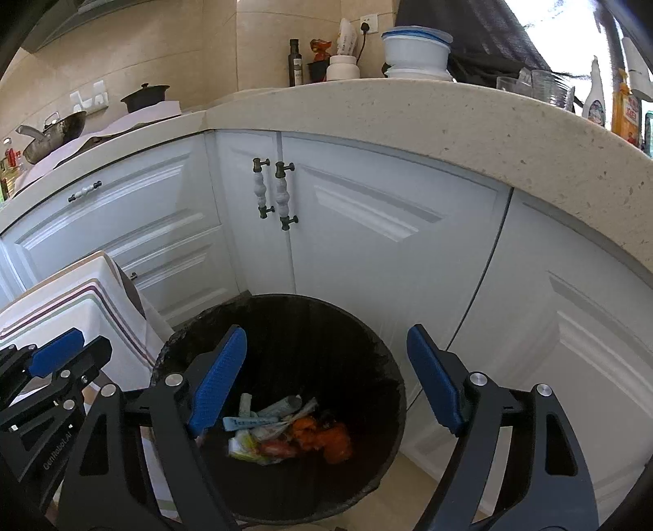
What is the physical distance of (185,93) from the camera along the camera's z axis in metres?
0.86

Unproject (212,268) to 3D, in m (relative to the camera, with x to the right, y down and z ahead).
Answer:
(-0.413, 0.016, 0.838)

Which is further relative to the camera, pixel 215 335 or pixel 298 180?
pixel 298 180

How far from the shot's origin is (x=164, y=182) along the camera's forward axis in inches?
23.21

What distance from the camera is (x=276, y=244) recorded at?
54.2cm

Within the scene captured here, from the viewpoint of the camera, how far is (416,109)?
15.3cm

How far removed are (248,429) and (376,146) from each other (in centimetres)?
40.8

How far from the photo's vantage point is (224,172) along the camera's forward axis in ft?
2.15

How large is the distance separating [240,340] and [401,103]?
0.630 ft

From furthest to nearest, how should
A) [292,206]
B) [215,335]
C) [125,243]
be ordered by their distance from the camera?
[125,243] > [292,206] > [215,335]

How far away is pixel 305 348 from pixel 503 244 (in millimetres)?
272

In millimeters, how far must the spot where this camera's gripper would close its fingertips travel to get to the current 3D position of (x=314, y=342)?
208

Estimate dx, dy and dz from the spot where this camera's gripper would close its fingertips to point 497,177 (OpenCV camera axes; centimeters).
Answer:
(11.1, -9.3, 0.3)

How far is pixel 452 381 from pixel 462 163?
14.3cm

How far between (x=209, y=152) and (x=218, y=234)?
278 mm

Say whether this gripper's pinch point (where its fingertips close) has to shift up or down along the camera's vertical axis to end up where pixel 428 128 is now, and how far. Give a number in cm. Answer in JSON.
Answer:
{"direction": "up", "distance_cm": 13.5}

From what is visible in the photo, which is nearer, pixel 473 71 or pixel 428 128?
pixel 428 128

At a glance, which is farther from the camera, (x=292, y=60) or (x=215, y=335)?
(x=292, y=60)

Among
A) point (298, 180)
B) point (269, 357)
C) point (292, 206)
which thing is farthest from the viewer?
point (292, 206)

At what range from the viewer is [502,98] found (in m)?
0.10

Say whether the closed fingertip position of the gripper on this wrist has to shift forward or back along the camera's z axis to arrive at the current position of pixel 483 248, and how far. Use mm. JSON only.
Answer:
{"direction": "forward", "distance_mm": 59}

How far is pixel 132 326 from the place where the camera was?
315mm

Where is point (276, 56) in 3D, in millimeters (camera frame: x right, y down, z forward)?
(-174, -708, 630)

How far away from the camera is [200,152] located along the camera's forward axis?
61.7 centimetres

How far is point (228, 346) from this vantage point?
0.302 feet

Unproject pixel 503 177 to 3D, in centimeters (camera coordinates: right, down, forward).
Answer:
(11.4, -5.6, 12.8)

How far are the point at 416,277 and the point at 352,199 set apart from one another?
0.398 feet
